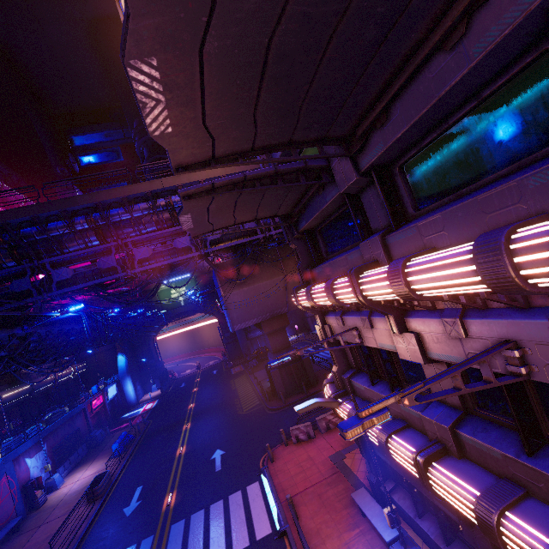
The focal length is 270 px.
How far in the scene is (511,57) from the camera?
3.73 m

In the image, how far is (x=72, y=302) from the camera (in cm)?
3903

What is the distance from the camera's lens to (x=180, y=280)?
5266 centimetres

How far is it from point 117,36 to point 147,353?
2385 inches

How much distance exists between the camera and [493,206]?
13.4 feet

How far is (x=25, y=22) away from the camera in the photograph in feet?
156

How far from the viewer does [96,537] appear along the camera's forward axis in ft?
50.9

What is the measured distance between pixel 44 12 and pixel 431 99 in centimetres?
7351

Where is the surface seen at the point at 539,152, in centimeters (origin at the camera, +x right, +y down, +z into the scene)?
(370, -171, 384)

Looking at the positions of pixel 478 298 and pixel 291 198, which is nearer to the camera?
pixel 478 298

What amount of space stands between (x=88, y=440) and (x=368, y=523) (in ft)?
102

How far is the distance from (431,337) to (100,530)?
21.6 meters

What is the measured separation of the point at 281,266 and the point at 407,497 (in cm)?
1746

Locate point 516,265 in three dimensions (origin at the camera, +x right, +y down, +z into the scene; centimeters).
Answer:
(288, -11, 326)

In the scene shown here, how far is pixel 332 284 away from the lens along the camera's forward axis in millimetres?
8117

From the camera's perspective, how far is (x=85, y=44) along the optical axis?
54000 millimetres

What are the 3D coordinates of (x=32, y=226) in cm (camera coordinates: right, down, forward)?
(-1512, -297, 1712)

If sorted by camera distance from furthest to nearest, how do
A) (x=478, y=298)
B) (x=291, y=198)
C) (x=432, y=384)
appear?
(x=291, y=198) → (x=478, y=298) → (x=432, y=384)

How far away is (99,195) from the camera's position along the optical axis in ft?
56.0

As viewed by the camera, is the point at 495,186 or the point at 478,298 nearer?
the point at 495,186

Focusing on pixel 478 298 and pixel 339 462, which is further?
pixel 339 462

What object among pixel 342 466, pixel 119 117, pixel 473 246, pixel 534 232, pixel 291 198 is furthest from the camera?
pixel 119 117

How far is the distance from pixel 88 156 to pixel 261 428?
68766 millimetres
